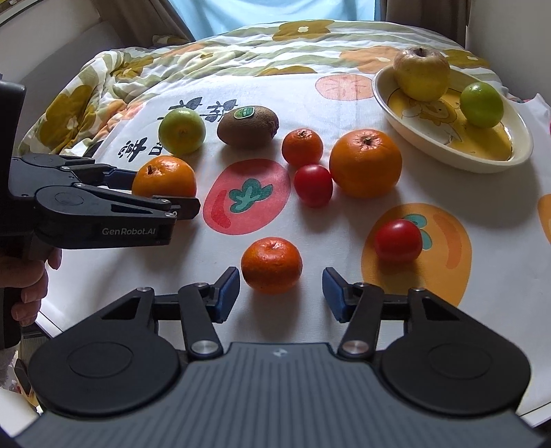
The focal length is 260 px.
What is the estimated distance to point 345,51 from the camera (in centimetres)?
75.5

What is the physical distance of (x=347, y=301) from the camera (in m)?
0.094

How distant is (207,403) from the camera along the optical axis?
0.038 m

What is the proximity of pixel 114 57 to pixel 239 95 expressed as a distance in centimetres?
102.4

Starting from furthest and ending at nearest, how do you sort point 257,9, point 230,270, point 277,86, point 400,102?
1. point 257,9
2. point 277,86
3. point 400,102
4. point 230,270

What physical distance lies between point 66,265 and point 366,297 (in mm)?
304

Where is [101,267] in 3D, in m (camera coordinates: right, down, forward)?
(-0.174, 0.054, 0.205)

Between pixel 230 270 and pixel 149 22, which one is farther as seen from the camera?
pixel 149 22

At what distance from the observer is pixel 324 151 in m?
0.238

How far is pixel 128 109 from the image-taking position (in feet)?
2.745

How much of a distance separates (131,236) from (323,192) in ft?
0.445

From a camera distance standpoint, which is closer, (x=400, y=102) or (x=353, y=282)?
(x=353, y=282)

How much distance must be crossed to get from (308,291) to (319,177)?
8.3 centimetres

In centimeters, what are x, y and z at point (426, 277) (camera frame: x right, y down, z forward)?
(10.4, 4.6, 15.5)

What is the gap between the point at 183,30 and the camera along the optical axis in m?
1.290

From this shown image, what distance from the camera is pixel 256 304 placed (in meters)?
0.167

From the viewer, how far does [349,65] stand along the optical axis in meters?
0.688

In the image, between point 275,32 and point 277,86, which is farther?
point 275,32

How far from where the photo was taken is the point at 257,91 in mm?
328

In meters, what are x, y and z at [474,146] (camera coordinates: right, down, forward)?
(0.205, -0.069, 0.204)

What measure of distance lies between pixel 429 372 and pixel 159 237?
14.2cm

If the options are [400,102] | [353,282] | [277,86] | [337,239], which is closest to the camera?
[353,282]

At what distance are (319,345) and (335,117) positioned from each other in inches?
10.05
